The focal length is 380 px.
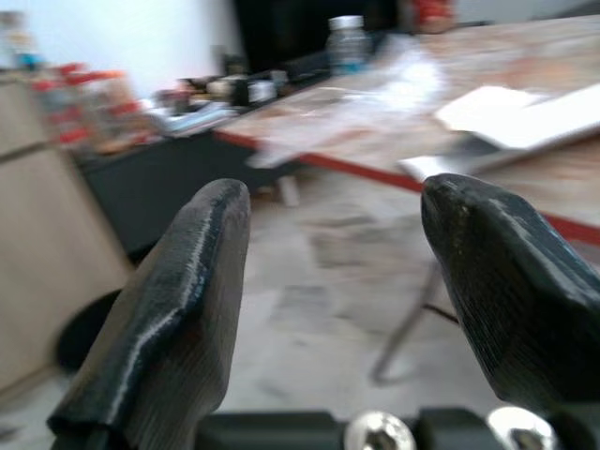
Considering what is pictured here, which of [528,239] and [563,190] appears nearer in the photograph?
[528,239]

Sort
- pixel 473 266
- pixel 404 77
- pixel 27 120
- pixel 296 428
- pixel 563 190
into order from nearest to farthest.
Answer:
pixel 296 428
pixel 473 266
pixel 563 190
pixel 404 77
pixel 27 120

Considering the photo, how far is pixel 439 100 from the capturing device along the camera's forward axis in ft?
1.867

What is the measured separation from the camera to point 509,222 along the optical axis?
6.5cm

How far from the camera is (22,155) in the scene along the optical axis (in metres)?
0.947

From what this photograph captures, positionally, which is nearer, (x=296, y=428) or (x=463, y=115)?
(x=296, y=428)

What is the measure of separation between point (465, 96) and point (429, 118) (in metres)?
0.067

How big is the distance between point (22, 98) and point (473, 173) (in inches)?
40.23

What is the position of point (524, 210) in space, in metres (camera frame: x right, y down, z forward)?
(0.041, -0.002, 0.068)

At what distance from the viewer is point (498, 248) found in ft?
0.212

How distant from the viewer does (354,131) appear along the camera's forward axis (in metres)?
0.528

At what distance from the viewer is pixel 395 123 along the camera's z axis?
20.56 inches

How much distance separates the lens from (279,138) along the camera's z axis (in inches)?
22.56

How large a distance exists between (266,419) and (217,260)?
2.5cm

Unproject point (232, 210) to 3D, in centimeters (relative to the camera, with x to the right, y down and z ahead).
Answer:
(-1.3, -0.2, 7.6)

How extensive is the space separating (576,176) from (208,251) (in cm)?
36.5

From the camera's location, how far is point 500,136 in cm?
35.5

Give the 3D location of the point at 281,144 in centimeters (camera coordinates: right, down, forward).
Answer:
(-2.4, -11.3, 55.8)

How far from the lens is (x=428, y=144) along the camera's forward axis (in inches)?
17.28

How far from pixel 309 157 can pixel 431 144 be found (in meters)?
0.166

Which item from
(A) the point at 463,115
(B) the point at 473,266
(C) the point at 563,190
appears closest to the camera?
(B) the point at 473,266

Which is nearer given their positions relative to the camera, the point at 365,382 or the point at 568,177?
the point at 568,177
